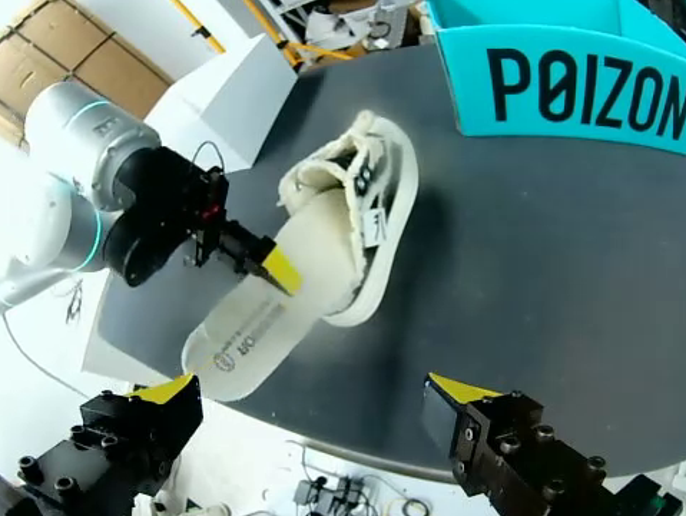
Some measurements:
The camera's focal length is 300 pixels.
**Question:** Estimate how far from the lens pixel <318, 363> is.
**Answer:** 302 mm

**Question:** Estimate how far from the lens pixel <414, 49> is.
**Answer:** 493 mm

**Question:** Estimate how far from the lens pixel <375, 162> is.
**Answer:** 299 mm

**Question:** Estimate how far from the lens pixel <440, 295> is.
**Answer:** 284 mm

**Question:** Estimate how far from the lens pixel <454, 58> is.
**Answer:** 253 mm

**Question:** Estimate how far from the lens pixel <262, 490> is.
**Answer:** 904 mm

